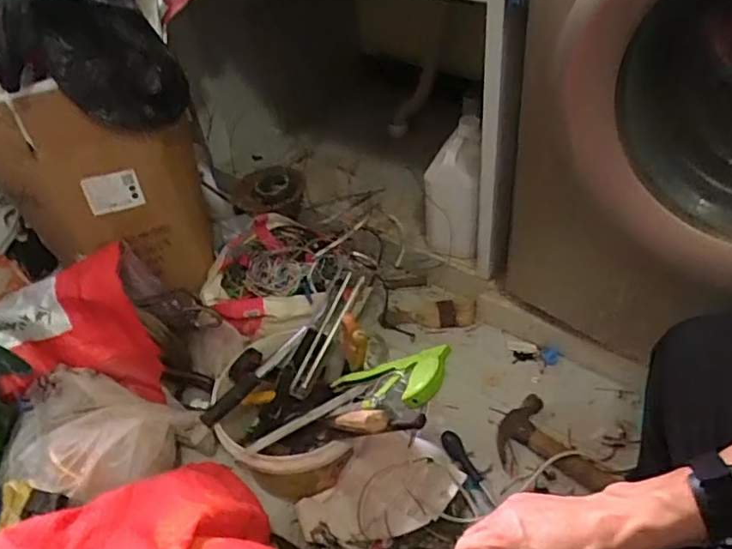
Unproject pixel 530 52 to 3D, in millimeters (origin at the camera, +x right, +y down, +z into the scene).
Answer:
(208, -280, 737)

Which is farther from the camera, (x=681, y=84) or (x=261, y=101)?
(x=261, y=101)

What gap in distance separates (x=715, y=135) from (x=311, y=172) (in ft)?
2.86

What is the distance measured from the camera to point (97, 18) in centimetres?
78.3

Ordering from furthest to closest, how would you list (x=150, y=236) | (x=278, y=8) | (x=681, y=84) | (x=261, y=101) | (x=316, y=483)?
(x=261, y=101) > (x=278, y=8) > (x=150, y=236) > (x=316, y=483) > (x=681, y=84)

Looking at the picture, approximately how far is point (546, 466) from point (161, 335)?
632 millimetres

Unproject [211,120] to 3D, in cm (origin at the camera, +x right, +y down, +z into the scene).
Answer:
(-35.7, -35.6, 136.6)

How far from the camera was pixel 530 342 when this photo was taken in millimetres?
1072

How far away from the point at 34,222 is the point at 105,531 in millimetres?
575

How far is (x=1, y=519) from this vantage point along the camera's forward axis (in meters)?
0.78

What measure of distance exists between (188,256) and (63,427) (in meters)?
0.34

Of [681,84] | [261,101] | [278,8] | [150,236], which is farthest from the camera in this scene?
[261,101]

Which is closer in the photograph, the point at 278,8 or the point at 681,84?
the point at 681,84

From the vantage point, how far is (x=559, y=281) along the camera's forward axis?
104.4 cm

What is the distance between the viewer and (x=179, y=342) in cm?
95.8

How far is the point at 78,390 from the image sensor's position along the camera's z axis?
0.88m

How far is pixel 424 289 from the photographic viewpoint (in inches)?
47.51

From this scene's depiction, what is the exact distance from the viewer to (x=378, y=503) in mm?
842

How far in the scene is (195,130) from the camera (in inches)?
54.56

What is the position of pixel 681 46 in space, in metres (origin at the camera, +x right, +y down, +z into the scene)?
(0.368, -0.266, 0.677)

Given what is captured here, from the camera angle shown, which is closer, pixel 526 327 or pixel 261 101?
pixel 526 327

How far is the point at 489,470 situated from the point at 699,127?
0.61m

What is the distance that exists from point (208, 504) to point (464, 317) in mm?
629
